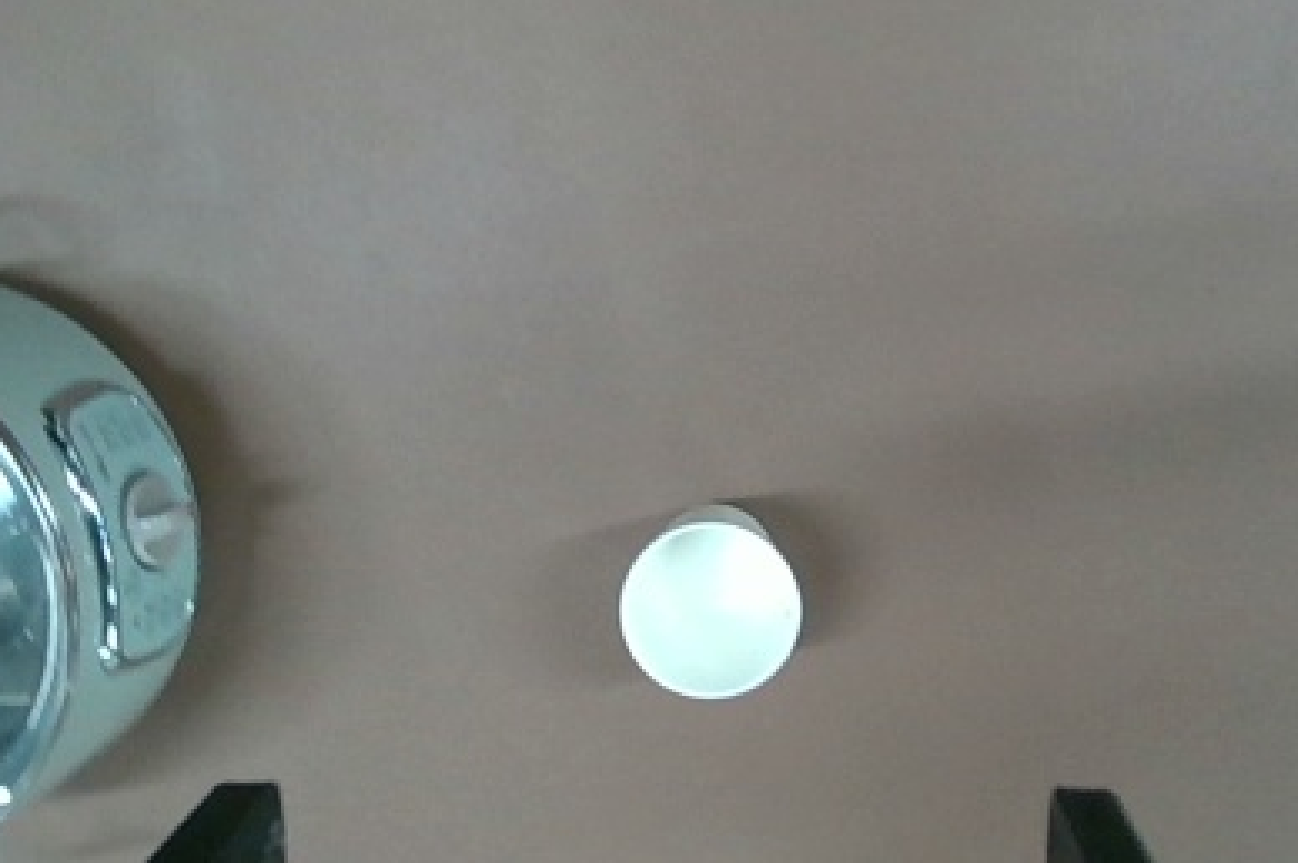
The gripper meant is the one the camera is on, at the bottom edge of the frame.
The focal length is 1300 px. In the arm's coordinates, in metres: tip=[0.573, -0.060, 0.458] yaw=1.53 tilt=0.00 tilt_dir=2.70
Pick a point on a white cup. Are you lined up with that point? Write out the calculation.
White cup: pixel (710, 603)
Going straight down, the gripper lands at: (725, 418)
Error right in the picture ≈ -0.006 m
Error up in the picture ≈ -0.070 m
Picture right, in the arm's axes = (cos(yaw), sin(yaw)) = (cos(1.53), sin(1.53)) = (0.041, 0.999)
Picture up, in the arm's axes = (-sin(yaw), cos(yaw)) = (-0.999, 0.041)
Move = error right × picture right + error up × picture up = -0.006 × (0.041, 0.999) + (-0.070) × (-0.999, 0.041) = (0.070, -0.009) m
New position = tip + move = (0.573, -0.060) + (0.070, -0.009) = (0.643, -0.069) m
Distance to move = √(0.070² + (-0.009)²) = 0.071 m
Lined up (within 0.02 m)? 0.071 ≥ 0.02, so no
